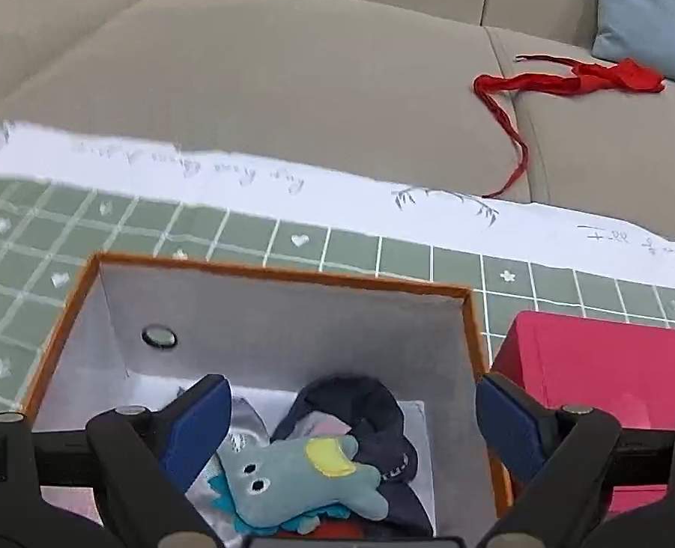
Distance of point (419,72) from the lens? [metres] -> I'd estimate 0.797 metres.
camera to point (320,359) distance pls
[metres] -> 0.350 metres, roughly.
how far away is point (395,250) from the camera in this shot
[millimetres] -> It's about 502 millimetres away.
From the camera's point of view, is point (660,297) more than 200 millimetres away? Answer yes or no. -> yes
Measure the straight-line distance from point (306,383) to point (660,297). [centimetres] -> About 37.0 centimetres apart.
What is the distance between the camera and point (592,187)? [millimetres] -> About 642 millimetres.
